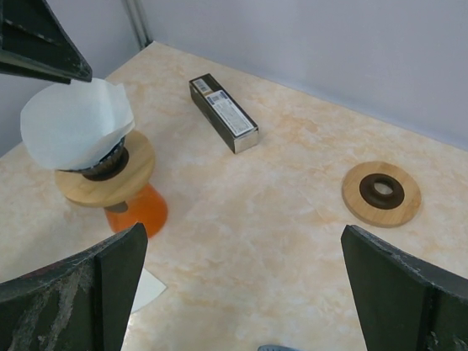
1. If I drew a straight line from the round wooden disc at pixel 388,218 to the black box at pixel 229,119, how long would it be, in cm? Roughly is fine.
31 centimetres
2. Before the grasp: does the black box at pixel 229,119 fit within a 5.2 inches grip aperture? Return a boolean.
True
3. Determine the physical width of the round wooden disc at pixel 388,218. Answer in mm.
118 millimetres
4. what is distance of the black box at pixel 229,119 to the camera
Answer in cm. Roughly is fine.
58 centimetres
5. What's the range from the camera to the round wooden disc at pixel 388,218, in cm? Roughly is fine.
49 centimetres
